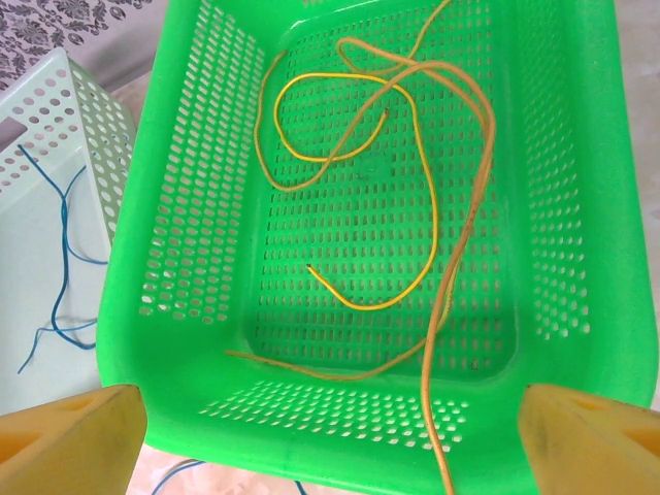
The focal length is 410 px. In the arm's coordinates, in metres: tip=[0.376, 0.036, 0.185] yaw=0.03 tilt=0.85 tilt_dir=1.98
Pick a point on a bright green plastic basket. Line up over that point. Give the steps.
Bright green plastic basket: at (209, 277)
Going straight down, the gripper lands at: (436, 395)
Gap right in the picture: about -0.148 m
Gap up in the picture: about 0.078 m
Picture right, in the arm's axes = (cos(yaw), sin(yaw)) = (cos(0.03), sin(0.03)) = (1.000, 0.030)
Picture up, in the arm's axes = (-sin(yaw), cos(yaw)) = (-0.030, 1.000)
Move = gap right * picture right + gap up * picture up = -0.148 * (1.000, 0.030) + 0.078 * (-0.030, 1.000) = (-0.150, 0.074) m
New position = tip + move = (0.376, 0.036) + (-0.150, 0.074) = (0.226, 0.110) m
Length of the move = sqrt((-0.150)^2 + 0.074^2) = 0.167 m
Lined up already (within 0.02 m)? 0.167 >= 0.02, so no
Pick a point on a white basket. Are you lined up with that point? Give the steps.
White basket: at (90, 133)
Going straight down, the gripper lands at: (436, 395)
Gap right in the picture: about -0.247 m
Gap up in the picture: about 0.199 m
Picture right, in the arm's axes = (cos(yaw), sin(yaw)) = (cos(0.03), sin(0.03)) = (1.000, 0.030)
Picture up, in the arm's axes = (-sin(yaw), cos(yaw)) = (-0.030, 1.000)
Move = gap right * picture right + gap up * picture up = -0.247 * (1.000, 0.030) + 0.199 * (-0.030, 1.000) = (-0.253, 0.192) m
New position = tip + move = (0.376, 0.036) + (-0.253, 0.192) = (0.123, 0.228) m
Length of the move = sqrt((-0.253)^2 + 0.192^2) = 0.318 m
Lined up (within 0.02 m)? 0.318 >= 0.02, so no
